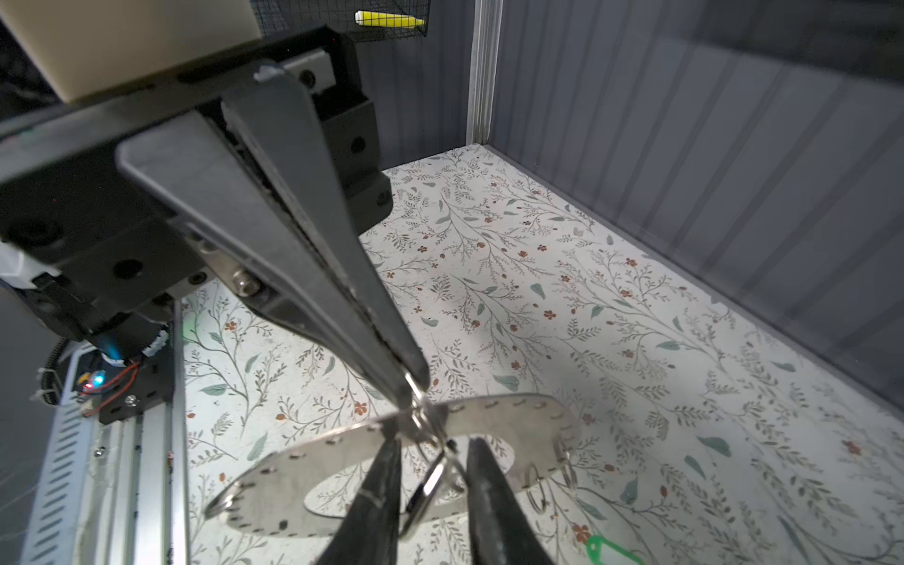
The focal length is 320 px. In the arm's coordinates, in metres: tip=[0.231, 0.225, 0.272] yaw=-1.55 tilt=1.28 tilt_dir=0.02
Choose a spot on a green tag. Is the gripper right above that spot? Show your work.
Green tag: pixel (611, 545)
Going straight down, the gripper lands at: (431, 456)
Error right in the image ≈ 0.165 m
Error up in the image ≈ 0.018 m (measured parallel to the ground, though from here the point appears below the landing spot)
Image right, in the arm's axes = (cos(yaw), sin(yaw)) = (cos(-1.55), sin(-1.55)) = (0.021, -1.000)
Image up, in the arm's axes = (-sin(yaw), cos(yaw)) = (1.000, 0.021)
Move = error right × image right + error up × image up = 0.165 × (0.021, -1.000) + 0.018 × (1.000, 0.021) = (0.021, -0.165) m
Target = tip + move = (0.231, 0.225) + (0.021, -0.165) = (0.252, 0.060) m
Distance to move = √(0.021² + (-0.165)²) = 0.166 m
Lined up (within 0.02 m)? 0.166 ≥ 0.02, so no
